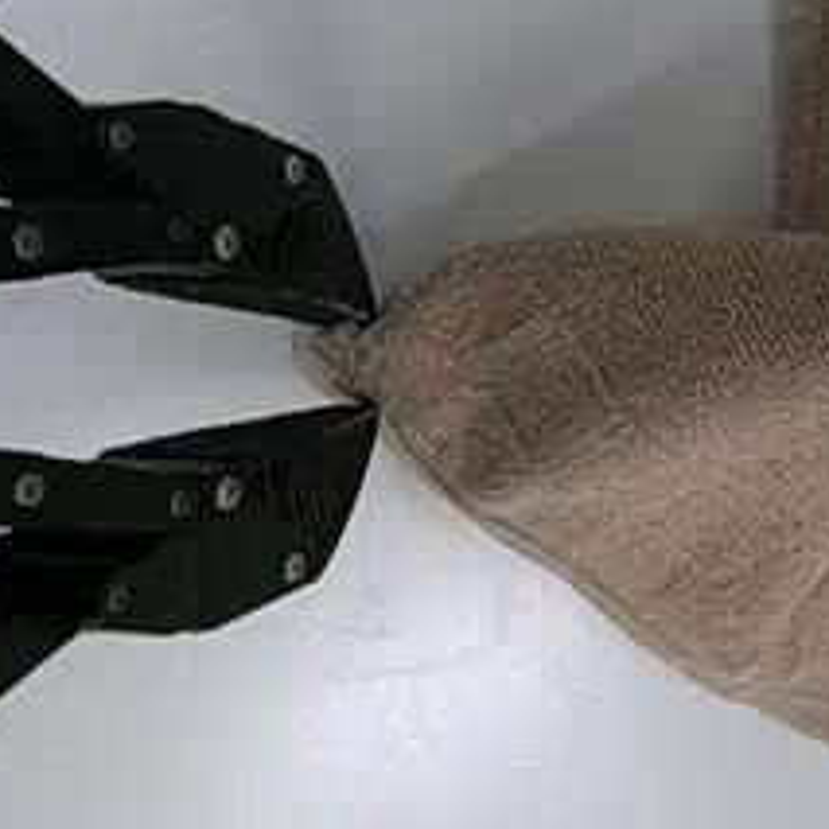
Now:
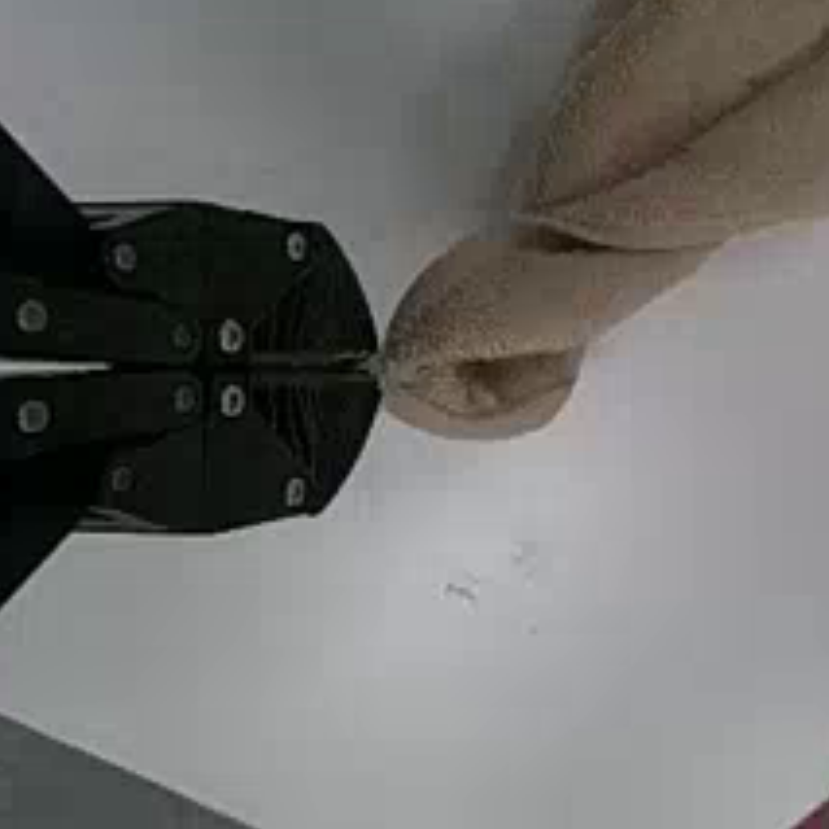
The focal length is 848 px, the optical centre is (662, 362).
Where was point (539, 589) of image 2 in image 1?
out of view
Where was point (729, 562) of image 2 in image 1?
out of view
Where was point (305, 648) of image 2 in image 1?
out of view
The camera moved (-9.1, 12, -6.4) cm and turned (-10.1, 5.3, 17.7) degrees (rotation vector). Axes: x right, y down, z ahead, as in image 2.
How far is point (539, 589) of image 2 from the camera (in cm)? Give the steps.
Same point in image 1: out of view, so can't triangulate
Depth by eye ≈ 38.4 cm
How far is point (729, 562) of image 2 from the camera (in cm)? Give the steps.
Same point in image 1: out of view, so can't triangulate
Depth by eye ≈ 41.9 cm
